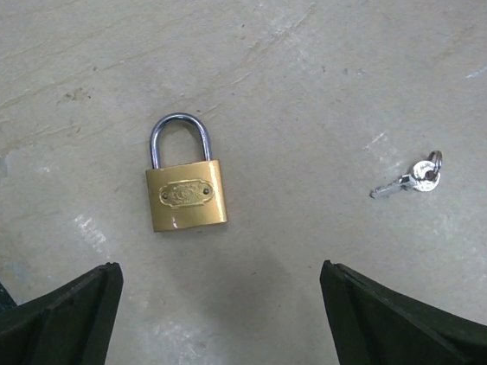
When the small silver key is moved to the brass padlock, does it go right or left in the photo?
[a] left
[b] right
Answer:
a
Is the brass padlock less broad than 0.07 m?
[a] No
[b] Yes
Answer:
b
